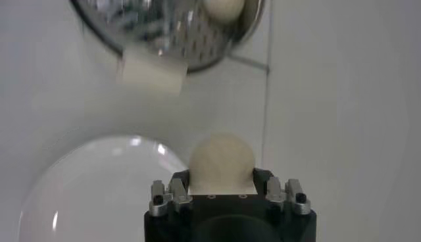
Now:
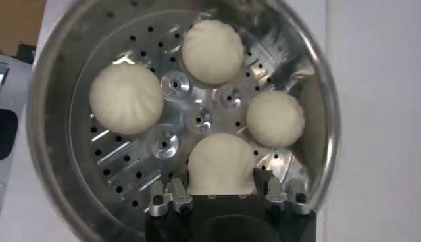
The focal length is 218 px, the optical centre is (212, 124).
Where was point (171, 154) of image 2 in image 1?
[146, 5]
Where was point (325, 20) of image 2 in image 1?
out of view
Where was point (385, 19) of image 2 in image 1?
out of view
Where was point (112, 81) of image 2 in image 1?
out of view
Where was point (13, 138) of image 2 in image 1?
out of view
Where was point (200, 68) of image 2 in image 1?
out of view
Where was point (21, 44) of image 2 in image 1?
out of view
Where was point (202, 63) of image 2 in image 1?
out of view
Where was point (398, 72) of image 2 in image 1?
out of view
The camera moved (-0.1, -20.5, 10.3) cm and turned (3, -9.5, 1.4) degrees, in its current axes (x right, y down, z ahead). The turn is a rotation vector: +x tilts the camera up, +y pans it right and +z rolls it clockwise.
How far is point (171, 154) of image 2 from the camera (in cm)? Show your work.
Same point in image 1: (146, 5)
Lens distortion: small
Corrected for the turn = (146, 5) rotated by (-3, 9.5, -1.4) degrees = (183, 24)
Shift in y = 24 - 154 = -130 px
Pixels from centre = 24 - 124 = -100 px
Depth = (focal length * move down - pixels from centre * move ahead) / shift = (218 * (-20.5) - (-100) * 10.3) / (-130) = (-4469 - (-1030)) / (-130) = -3439 / (-130) = 26.5 cm
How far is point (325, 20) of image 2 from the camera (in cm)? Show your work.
Same point in image 1: out of view, so can't triangulate
Depth by eye ~ 54.6 cm
